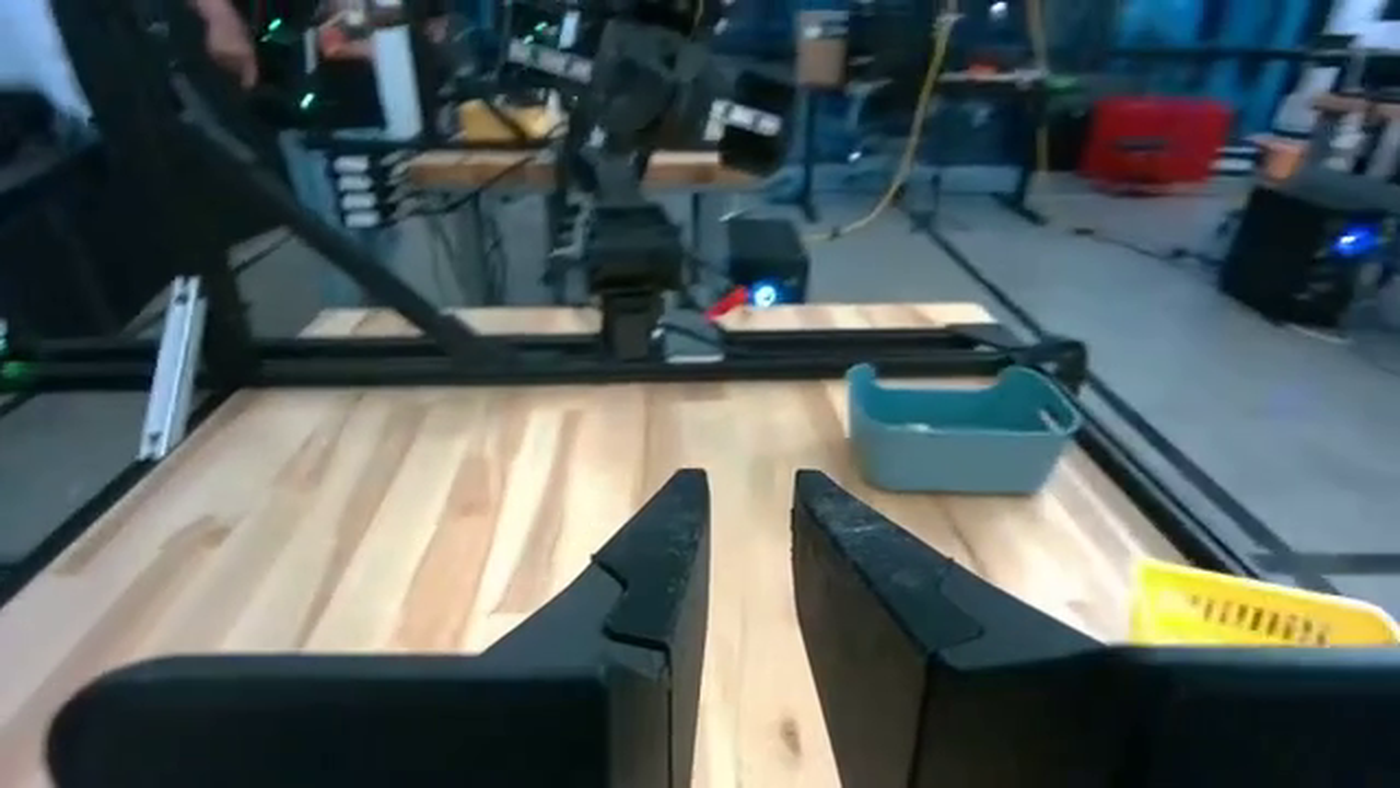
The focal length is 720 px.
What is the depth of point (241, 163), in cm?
58.4
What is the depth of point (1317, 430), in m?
2.260
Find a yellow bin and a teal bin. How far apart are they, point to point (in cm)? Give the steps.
Yellow bin: pixel (1197, 609), depth ≈ 36.7 cm
Teal bin: pixel (946, 438), depth ≈ 48.5 cm
Offset in the image plane ≈ 12.2 cm
Depth offset = 48.5 - 36.7 = 11.8 cm
Straight-line distance = √(offset in the image plane² + depth offset²) = √(12.2² + 11.8²) = 17.0 cm
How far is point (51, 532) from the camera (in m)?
0.487
